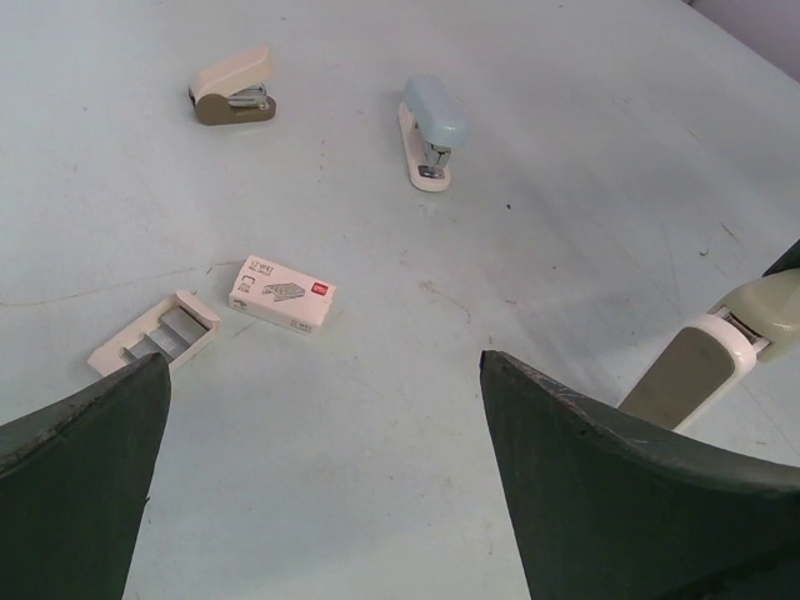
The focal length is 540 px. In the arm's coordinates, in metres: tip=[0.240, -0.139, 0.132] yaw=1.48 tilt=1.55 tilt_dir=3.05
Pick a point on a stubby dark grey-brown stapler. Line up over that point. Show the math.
Stubby dark grey-brown stapler: pixel (231, 94)
Spot straight below the gripper: (283, 511)
Gap right in the picture ≈ -0.057 m
Gap up in the picture ≈ 0.294 m
Picture right, in the arm's axes = (cos(yaw), sin(yaw)) = (cos(1.48), sin(1.48)) = (0.091, 0.996)
Picture up, in the arm's axes = (-sin(yaw), cos(yaw)) = (-0.996, 0.091)
Move = gap right * picture right + gap up * picture up = -0.057 * (0.091, 0.996) + 0.294 * (-0.996, 0.091) = (-0.298, -0.030) m
New position = tip + move = (0.240, -0.139) + (-0.298, -0.030) = (-0.058, -0.169) m
Length of the move = sqrt((-0.298)^2 + (-0.030)^2) = 0.300 m
Lined up already (within 0.02 m)? 0.300 >= 0.02, so no
